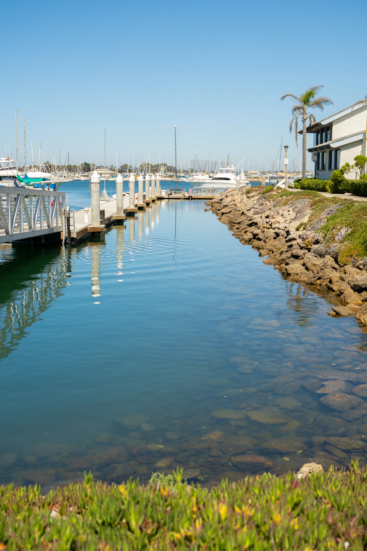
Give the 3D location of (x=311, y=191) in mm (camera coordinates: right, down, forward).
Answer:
(9147, -5954, 36500)

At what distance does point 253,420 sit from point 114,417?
219 centimetres

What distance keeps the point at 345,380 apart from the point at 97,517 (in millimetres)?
6856

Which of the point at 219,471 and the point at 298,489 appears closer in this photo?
the point at 298,489

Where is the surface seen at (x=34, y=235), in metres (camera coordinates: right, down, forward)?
(-6.48, -1.75, 22.30)

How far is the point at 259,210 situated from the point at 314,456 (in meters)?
34.3

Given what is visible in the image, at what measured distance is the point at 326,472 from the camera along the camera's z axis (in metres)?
5.77

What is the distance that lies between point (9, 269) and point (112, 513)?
60.3 feet

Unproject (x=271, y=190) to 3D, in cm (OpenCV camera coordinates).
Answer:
(867, -835, 5028)

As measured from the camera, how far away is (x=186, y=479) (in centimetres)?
632

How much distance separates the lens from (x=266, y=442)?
736 cm

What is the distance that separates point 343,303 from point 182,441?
9.64 m

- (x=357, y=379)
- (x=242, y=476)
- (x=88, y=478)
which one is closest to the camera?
(x=88, y=478)

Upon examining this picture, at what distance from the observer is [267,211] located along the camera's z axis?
36.8 meters

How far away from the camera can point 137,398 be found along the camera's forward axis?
345 inches

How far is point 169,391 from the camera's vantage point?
905cm

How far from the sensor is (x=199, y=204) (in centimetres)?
6675

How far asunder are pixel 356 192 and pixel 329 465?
31881 mm

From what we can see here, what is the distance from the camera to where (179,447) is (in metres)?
7.22

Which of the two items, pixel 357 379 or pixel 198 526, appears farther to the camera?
pixel 357 379

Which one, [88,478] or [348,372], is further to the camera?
[348,372]

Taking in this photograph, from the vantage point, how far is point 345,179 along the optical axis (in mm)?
38500

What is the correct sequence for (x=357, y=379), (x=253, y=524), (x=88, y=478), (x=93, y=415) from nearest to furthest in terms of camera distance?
1. (x=253, y=524)
2. (x=88, y=478)
3. (x=93, y=415)
4. (x=357, y=379)
